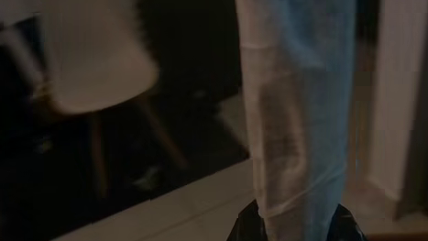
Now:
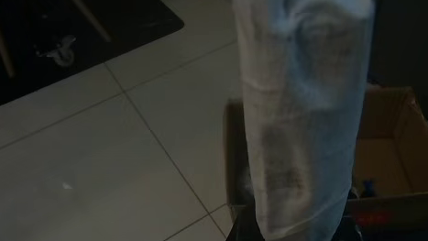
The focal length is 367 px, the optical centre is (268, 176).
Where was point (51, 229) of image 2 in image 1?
out of view
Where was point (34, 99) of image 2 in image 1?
[118, 220]
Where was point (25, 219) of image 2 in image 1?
out of view
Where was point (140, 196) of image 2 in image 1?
out of view
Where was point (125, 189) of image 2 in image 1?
out of view
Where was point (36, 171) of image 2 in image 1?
out of view
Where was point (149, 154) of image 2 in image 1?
out of view
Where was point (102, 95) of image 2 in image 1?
[176, 219]
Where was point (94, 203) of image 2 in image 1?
out of view
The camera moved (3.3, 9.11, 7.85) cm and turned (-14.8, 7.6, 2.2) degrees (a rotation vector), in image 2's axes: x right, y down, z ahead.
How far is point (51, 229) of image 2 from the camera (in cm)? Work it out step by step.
In image 1: out of view, so can't triangulate
Depth ≈ 84.4 cm
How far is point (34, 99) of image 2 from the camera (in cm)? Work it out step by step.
In image 1: (118, 220)
Lens distortion: too large to triangulate
Depth ≈ 106.3 cm
